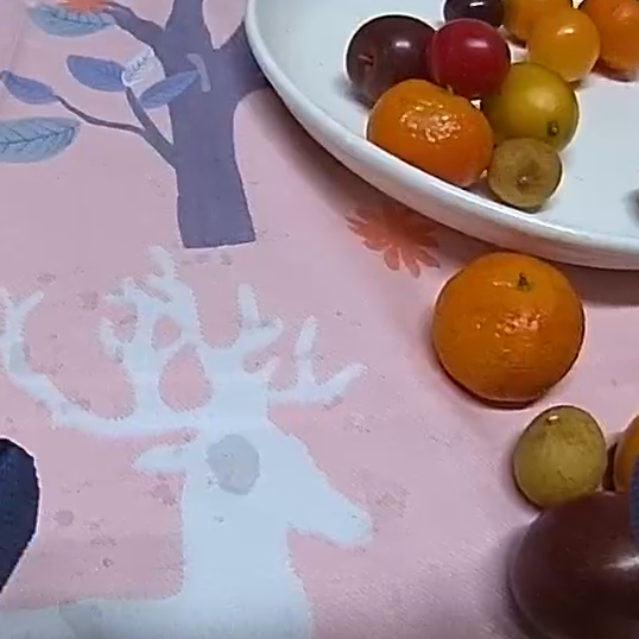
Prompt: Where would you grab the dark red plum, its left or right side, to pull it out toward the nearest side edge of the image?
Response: right

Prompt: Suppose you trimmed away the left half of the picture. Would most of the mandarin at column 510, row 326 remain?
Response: yes

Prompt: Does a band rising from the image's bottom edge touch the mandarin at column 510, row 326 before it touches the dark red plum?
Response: no

